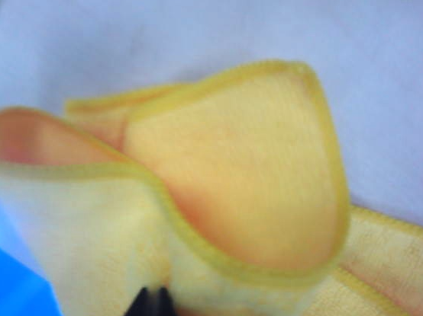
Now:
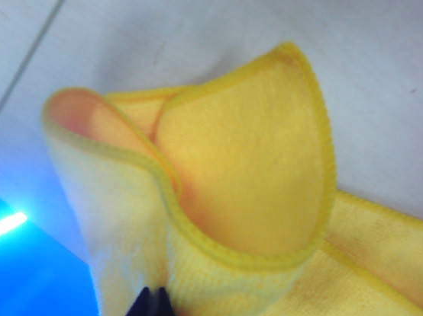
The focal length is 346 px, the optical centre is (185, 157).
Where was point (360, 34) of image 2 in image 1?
[394, 8]
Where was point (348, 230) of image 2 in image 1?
[375, 254]
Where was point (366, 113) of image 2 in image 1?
[400, 111]
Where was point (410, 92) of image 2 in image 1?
out of view
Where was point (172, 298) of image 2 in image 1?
moved
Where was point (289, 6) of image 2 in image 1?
out of view
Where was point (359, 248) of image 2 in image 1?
[388, 276]
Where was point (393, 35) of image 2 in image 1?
out of view
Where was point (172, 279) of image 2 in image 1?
moved
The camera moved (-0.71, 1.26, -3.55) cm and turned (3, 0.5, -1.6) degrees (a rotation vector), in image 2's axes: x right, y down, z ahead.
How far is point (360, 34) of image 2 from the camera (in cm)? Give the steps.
Same point in image 1: (394, 8)
Lens distortion: small
Corrected for the turn = (394, 8) rotated by (-3, -0.5, 1.6) degrees = (389, 35)
Parallax in x = 389 - 360 = 29 px
Pixels from centre = 389 - 185 = 204 px
Depth = (focal length × move right - pixels from centre × move ahead) / parallax = (346 × (-0.71) - 204 × (-3.55)) / 29 = (-245.66 - (-724.2)) / 29 = 478.54 / 29 = 16.5 cm
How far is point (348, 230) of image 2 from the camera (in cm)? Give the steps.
Same point in image 1: (375, 254)
Lens distortion: small
Corrected for the turn = (375, 254) rotated by (-3, -0.5, 1.6) degrees = (371, 279)
Parallax in y = 279 - 230 = 49 px
Pixels from centre = 279 - 157 = 122 px
Depth = (focal length × move down - pixels from centre × move ahead) / parallax = (346 × 1.26 - 122 × (-3.55)) / 49 = (435.96 - (-433.1)) / 49 = 869.06 / 49 = 17.7 cm
